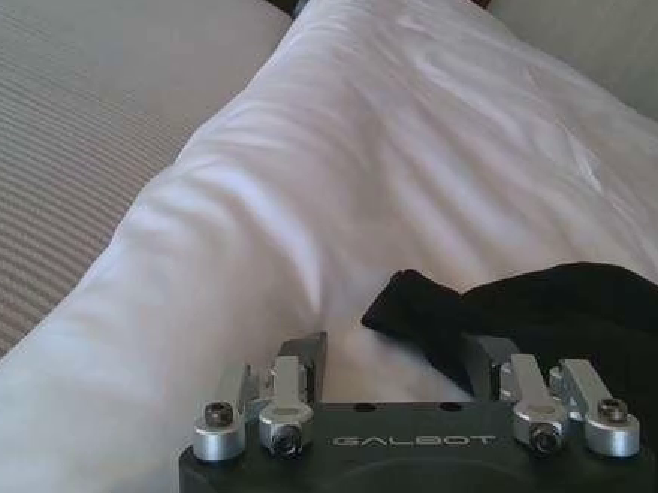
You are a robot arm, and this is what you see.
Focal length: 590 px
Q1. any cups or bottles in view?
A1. No, there are no cups or bottles in view.

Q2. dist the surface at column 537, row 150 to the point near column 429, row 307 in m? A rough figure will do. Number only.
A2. 0.38

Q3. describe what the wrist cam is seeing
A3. The gripper is at the bottom of the frame, over rumpled white bedding that runs up through the middle of the view. A piece of black fabric lies on the bedding at the lower right. A beige-grey striped surface fills the left side, and there's a plain greyish area in the top right corner.

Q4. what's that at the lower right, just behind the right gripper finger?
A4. It's a piece of black fabric, possibly a garment.

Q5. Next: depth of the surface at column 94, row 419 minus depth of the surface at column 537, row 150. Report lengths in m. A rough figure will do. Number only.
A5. -0.41

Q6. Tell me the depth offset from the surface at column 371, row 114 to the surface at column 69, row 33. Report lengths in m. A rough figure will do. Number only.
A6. 0.29

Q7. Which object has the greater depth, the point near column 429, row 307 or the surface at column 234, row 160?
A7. surface at column 234, row 160

